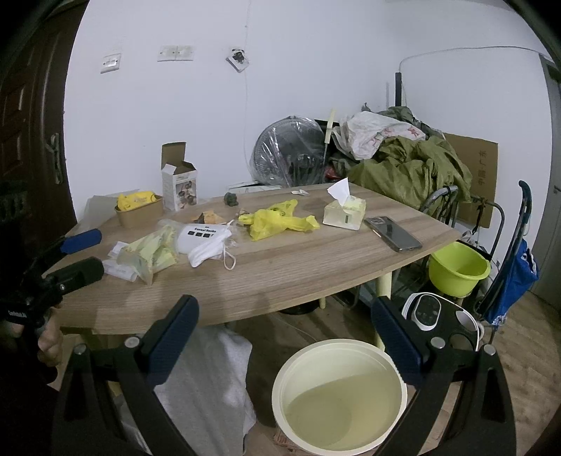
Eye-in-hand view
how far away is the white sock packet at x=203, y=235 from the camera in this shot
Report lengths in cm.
approx. 42 cm

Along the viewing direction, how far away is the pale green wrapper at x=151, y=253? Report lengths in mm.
approx. 301 mm

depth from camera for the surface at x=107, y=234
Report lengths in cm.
approx. 48 cm

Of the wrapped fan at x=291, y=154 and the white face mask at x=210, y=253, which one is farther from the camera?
the wrapped fan

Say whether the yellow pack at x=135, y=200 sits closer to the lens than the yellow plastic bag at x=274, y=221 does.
nope

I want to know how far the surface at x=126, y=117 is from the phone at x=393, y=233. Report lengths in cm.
approx. 103 cm

